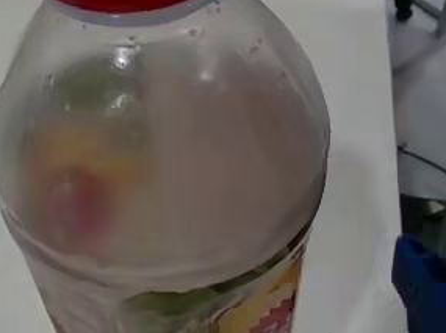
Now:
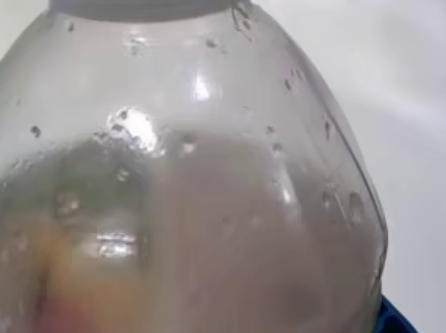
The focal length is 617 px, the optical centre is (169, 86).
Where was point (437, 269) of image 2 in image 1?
[366, 133]
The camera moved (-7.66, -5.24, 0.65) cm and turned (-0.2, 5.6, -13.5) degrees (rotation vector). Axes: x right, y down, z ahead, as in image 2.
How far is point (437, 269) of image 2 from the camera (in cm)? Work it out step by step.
Same point in image 1: (366, 133)
Lens distortion: small
Without the rotation = (366, 133) rotated by (0.2, -5.6, 13.5) degrees = (286, 166)
Parallax in x = 286 - 437 = -151 px
Pixels from centre = 286 - 169 = 117 px
Depth = (focal length * move right - pixels from centre * move ahead) / parallax = (617 * (-7.66) - 117 * 0.65) / (-151) = (-4726.22 - 76.05) / (-151) = -4802.27 / (-151) = 31.8 cm
